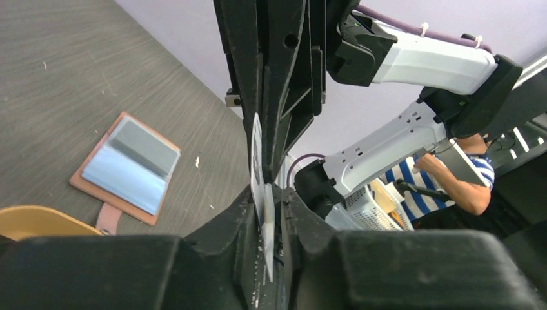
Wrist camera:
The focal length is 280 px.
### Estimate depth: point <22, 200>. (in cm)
25.4 centimeters

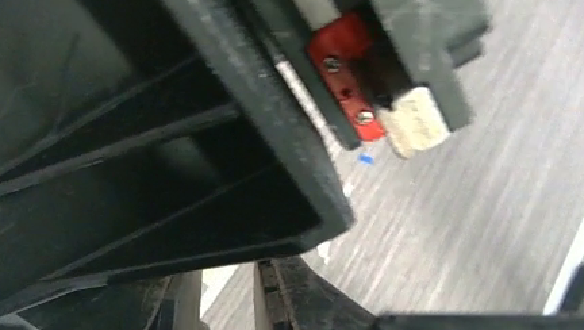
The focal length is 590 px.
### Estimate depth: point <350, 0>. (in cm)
6.9 centimeters

